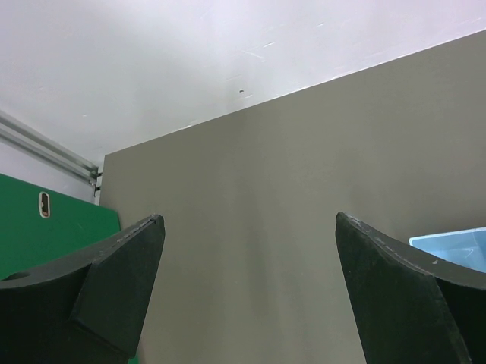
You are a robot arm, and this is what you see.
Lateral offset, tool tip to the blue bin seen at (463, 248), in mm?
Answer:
223 right
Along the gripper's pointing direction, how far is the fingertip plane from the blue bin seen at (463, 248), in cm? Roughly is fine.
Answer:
6
